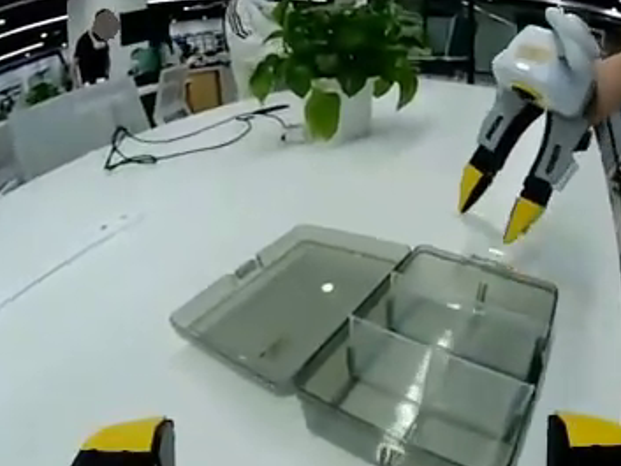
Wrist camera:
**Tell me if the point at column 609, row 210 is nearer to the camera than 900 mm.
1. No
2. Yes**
2

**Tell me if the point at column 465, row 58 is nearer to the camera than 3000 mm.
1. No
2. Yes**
2

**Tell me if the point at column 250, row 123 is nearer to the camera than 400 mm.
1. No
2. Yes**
1

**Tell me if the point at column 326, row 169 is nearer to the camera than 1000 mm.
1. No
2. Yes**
2

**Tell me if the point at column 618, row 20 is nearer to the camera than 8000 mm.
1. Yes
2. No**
1

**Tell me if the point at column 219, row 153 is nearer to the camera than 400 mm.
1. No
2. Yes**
1

